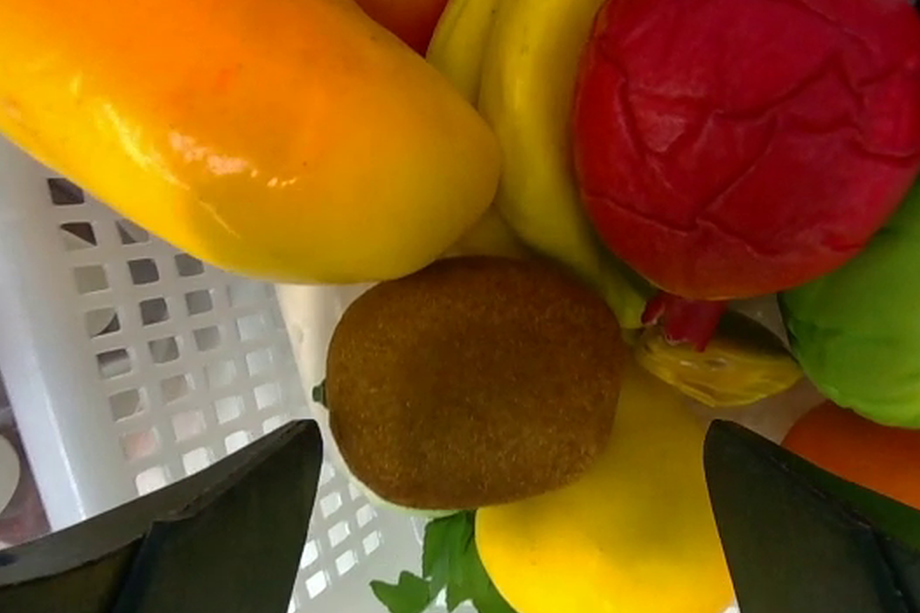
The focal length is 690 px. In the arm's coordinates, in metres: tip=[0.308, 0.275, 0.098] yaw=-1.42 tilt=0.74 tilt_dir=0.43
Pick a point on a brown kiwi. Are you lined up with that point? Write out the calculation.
Brown kiwi: pixel (477, 367)
Where the gripper would land if it went straight down: (508, 438)
Gap right in the image ~ -0.002 m
Gap up in the image ~ 0.018 m
Image right, in the arm's axes = (cos(yaw), sin(yaw)) = (cos(-1.42), sin(-1.42)) = (0.150, -0.989)
Image up, in the arm's axes = (-sin(yaw), cos(yaw)) = (0.989, 0.150)
Move = gap right * image right + gap up * image up = -0.002 * (0.150, -0.989) + 0.018 * (0.989, 0.150) = (0.018, 0.005) m
Goal = tip + move = (0.308, 0.275) + (0.018, 0.005) = (0.326, 0.280) m
Length of the move = sqrt(0.018**2 + 0.005**2) = 0.019 m
Lined up (within 0.02 m)? 0.019 < 0.02, so yes
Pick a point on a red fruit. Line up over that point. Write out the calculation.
Red fruit: pixel (756, 123)
Where the gripper would land if it went straight down: (508, 438)
Gap right in the image ~ 0.047 m
Gap up in the image ~ 0.061 m
Image right, in the arm's axes = (cos(yaw), sin(yaw)) = (cos(-1.42), sin(-1.42)) = (0.150, -0.989)
Image up, in the arm's axes = (-sin(yaw), cos(yaw)) = (0.989, 0.150)
Move = gap right * image right + gap up * image up = 0.047 * (0.150, -0.989) + 0.061 * (0.989, 0.150) = (0.067, -0.037) m
Goal = tip + move = (0.308, 0.275) + (0.067, -0.037) = (0.375, 0.238) m
Length of the move = sqrt(0.067**2 + (-0.037)**2) = 0.077 m
Lined up before the move (within 0.02 m)? 0.077 >= 0.02, so no
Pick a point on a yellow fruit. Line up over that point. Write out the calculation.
Yellow fruit: pixel (611, 556)
Where the gripper would land if it went straight down: (508, 438)
Gap right in the image ~ 0.021 m
Gap up in the image ~ -0.033 m
Image right, in the arm's axes = (cos(yaw), sin(yaw)) = (cos(-1.42), sin(-1.42)) = (0.150, -0.989)
Image up, in the arm's axes = (-sin(yaw), cos(yaw)) = (0.989, 0.150)
Move = gap right * image right + gap up * image up = 0.021 * (0.150, -0.989) + (-0.033) * (0.989, 0.150) = (-0.029, -0.026) m
Goal = tip + move = (0.308, 0.275) + (-0.029, -0.026) = (0.279, 0.249) m
Length of the move = sqrt((-0.029)**2 + (-0.026)**2) = 0.039 m
Lined up before the move (within 0.02 m)? 0.039 >= 0.02, so no
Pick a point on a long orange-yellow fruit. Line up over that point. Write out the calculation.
Long orange-yellow fruit: pixel (182, 67)
Where the gripper would land if it went straight down: (508, 438)
Gap right in the image ~ -0.043 m
Gap up in the image ~ 0.071 m
Image right, in the arm's axes = (cos(yaw), sin(yaw)) = (cos(-1.42), sin(-1.42)) = (0.150, -0.989)
Image up, in the arm's axes = (-sin(yaw), cos(yaw)) = (0.989, 0.150)
Move = gap right * image right + gap up * image up = -0.043 * (0.150, -0.989) + 0.071 * (0.989, 0.150) = (0.064, 0.053) m
Goal = tip + move = (0.308, 0.275) + (0.064, 0.053) = (0.372, 0.328) m
Length of the move = sqrt(0.064**2 + 0.053**2) = 0.083 m
Lined up before the move (within 0.02 m)? 0.083 >= 0.02, so no
